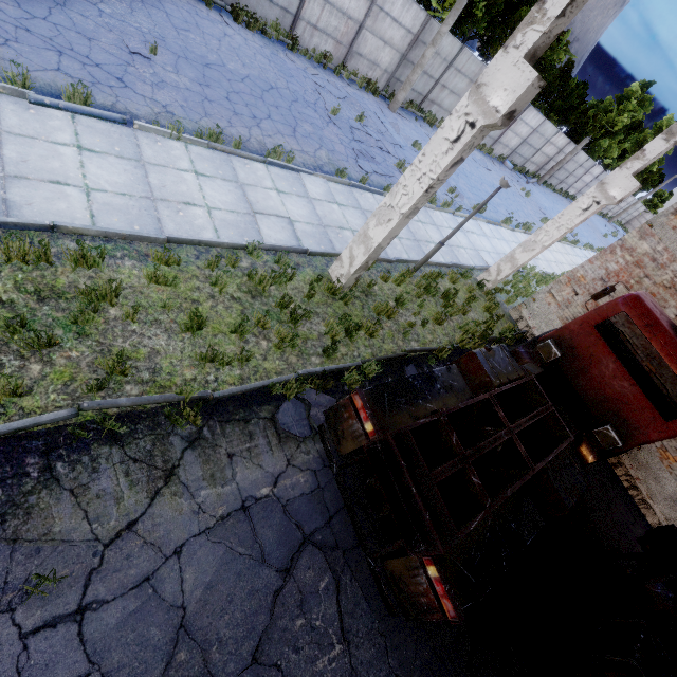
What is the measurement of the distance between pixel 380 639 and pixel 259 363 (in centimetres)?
422

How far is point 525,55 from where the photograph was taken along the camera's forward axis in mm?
4500

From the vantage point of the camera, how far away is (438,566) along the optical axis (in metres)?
3.84

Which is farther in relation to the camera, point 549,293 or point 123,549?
point 549,293

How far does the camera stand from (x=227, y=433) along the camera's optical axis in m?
4.82

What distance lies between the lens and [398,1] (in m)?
15.2

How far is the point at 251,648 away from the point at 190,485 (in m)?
1.87

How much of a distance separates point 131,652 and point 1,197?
598cm

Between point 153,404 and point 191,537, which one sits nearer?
point 191,537

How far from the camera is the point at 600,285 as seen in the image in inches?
407

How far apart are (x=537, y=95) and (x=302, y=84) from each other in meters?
28.5

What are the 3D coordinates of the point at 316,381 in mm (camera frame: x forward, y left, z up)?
(5820, 373, -737)

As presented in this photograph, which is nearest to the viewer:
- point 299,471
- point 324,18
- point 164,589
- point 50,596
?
point 50,596

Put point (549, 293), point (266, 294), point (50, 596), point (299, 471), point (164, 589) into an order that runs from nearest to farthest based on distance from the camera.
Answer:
point (50, 596), point (164, 589), point (299, 471), point (266, 294), point (549, 293)

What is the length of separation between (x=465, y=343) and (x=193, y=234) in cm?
696

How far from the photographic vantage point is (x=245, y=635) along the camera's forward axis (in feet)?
12.2

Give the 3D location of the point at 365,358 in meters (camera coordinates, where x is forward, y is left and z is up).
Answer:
(7.13, -0.57, -0.41)

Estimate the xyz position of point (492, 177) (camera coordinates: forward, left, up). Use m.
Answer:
(22.78, -10.36, 10.86)

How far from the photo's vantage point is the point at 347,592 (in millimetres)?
4539

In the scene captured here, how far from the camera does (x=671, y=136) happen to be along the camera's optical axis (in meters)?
8.38

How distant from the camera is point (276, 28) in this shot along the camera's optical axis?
45.9 ft

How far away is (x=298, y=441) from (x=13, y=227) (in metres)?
5.03

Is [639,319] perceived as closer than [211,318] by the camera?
No
